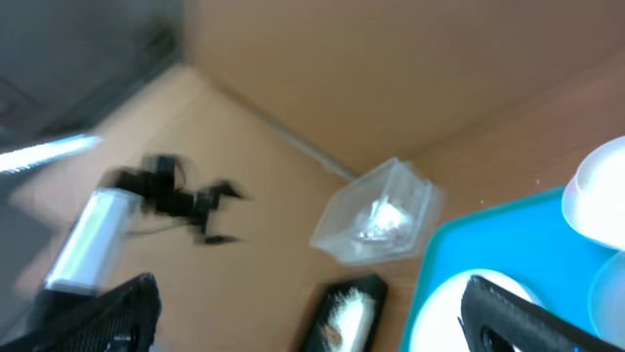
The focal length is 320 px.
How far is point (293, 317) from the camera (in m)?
0.94
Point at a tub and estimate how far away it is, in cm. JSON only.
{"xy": [380, 220], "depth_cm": 65.1}
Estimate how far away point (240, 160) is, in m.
1.10
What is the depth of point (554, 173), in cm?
45.8
